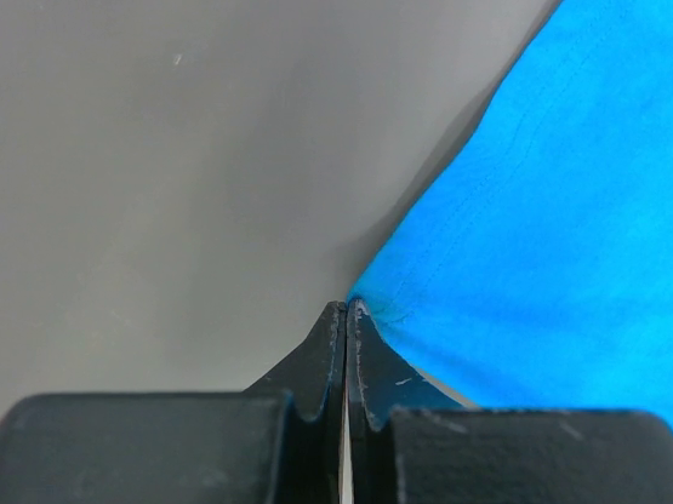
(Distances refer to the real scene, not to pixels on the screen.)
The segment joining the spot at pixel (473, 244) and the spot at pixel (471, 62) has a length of 6 cm.
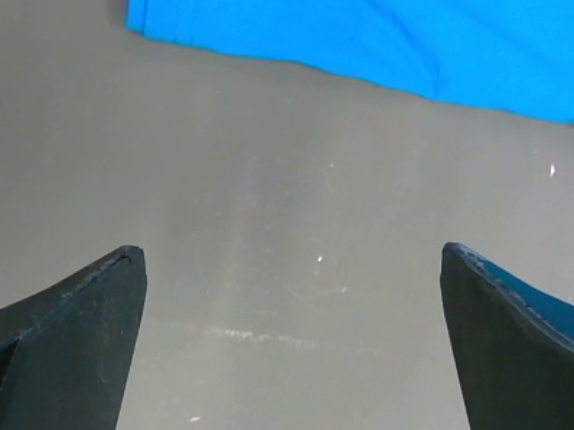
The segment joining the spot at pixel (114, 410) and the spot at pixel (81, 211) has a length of 12 cm.
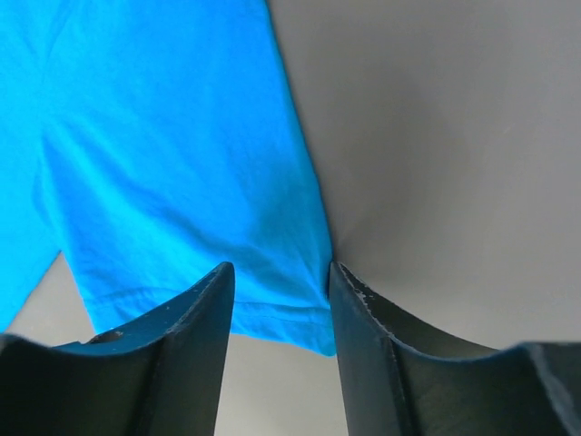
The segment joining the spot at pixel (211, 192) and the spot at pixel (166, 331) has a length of 9 cm.
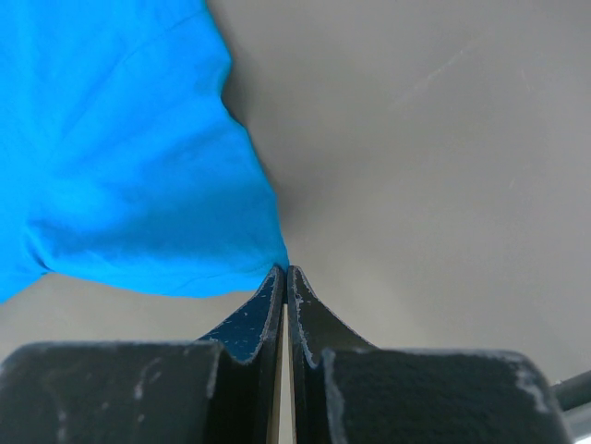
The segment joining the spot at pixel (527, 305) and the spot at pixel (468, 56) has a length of 13 cm.
